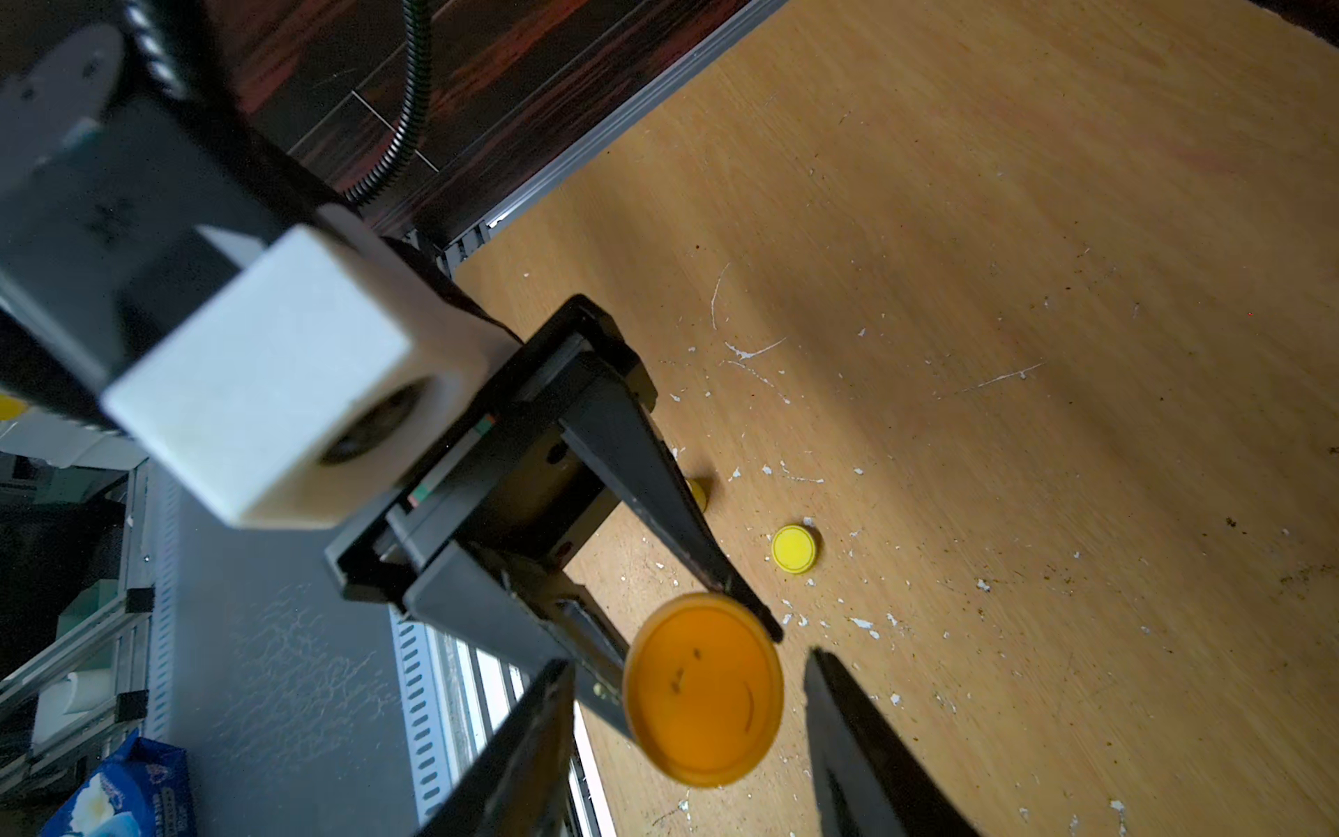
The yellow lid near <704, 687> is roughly 3 cm across.
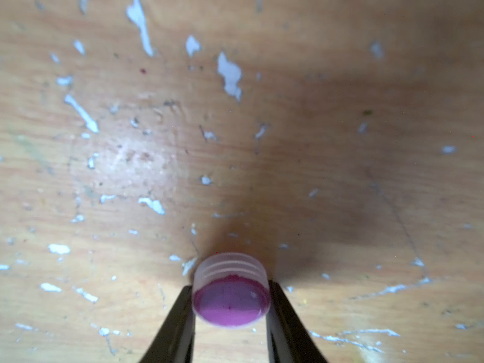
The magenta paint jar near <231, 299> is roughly 3 cm across.
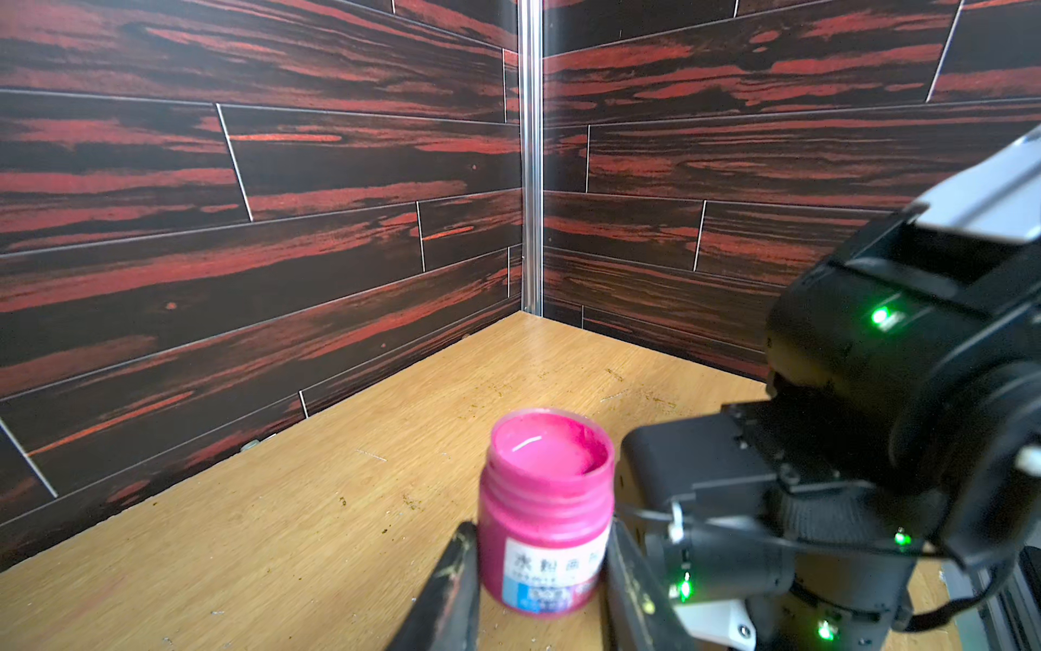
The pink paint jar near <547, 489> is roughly 3 cm across.
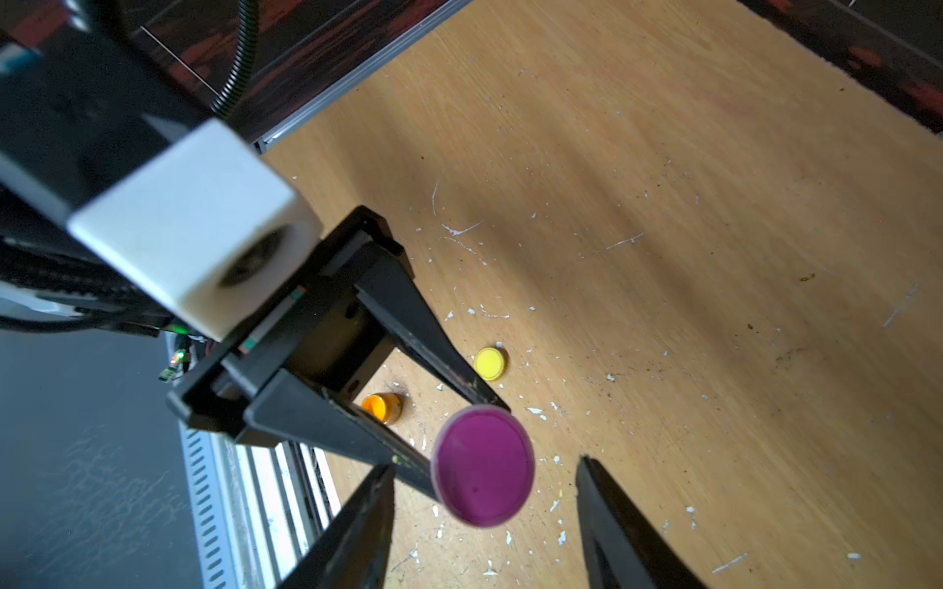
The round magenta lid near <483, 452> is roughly 3 cm across.
